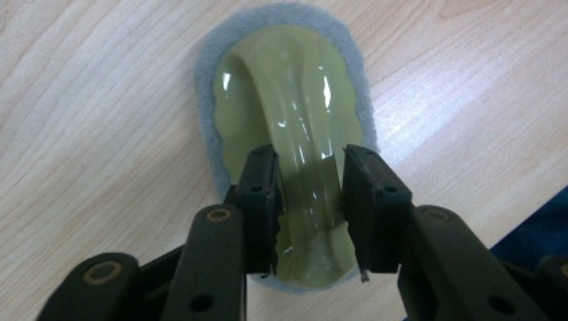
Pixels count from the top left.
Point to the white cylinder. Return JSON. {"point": null}
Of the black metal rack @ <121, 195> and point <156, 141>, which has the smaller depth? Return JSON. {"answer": null}
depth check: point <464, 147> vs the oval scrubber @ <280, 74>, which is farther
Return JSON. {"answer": "point <464, 147>"}
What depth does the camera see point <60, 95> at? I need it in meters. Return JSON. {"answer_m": 0.145}
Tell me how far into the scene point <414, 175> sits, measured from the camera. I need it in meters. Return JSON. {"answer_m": 0.164}
